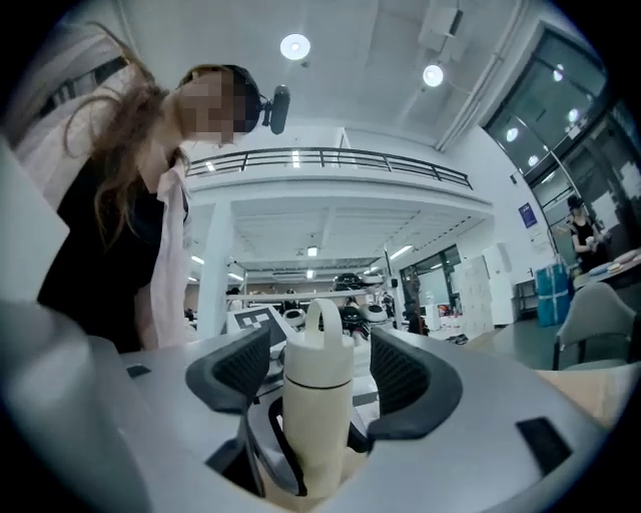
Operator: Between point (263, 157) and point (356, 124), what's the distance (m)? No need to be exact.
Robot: 2.59 m.
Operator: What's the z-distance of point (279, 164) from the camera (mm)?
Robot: 2408 mm.
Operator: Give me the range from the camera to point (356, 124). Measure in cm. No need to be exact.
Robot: 307 cm.
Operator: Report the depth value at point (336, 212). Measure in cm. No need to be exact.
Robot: 249 cm.
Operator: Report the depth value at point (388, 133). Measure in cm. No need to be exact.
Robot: 324 cm.
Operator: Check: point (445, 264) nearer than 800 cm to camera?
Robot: Yes.
